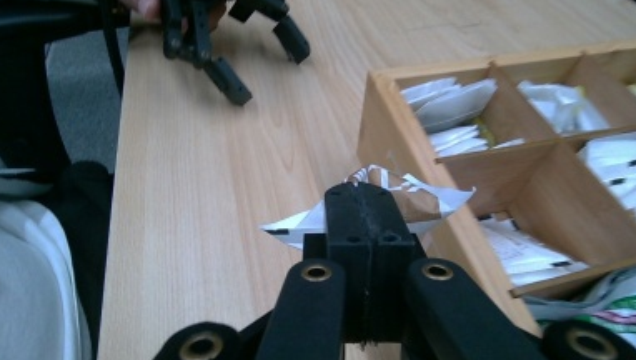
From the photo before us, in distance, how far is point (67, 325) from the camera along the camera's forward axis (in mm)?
219

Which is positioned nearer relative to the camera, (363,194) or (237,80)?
(363,194)

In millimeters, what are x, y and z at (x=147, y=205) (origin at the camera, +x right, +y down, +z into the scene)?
(-117, 18, 250)

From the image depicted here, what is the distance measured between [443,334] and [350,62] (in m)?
0.33

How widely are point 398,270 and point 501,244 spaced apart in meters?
0.14

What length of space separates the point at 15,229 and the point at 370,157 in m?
0.28

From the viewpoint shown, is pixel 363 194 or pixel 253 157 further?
pixel 253 157

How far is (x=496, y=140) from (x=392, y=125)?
0.08m

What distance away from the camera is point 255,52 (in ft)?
1.20

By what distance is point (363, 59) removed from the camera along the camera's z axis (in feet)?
1.19

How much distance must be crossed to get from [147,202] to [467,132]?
0.22 meters

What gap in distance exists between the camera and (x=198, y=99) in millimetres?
321

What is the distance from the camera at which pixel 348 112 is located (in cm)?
31.2

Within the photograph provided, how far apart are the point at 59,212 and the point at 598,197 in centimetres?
39.8

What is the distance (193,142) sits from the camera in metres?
0.29

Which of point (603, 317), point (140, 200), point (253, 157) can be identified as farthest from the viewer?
point (253, 157)

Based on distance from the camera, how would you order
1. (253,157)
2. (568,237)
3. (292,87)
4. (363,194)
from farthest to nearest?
(292,87) → (253,157) → (568,237) → (363,194)

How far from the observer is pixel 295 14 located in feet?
1.36

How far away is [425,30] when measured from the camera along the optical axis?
15.64 inches

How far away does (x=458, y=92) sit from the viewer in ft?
0.72

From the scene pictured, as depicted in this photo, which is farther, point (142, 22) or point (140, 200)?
point (142, 22)

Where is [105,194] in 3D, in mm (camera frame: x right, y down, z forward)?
(-190, 13, 327)

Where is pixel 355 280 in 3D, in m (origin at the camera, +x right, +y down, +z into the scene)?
(0.008, 0.022, 0.078)
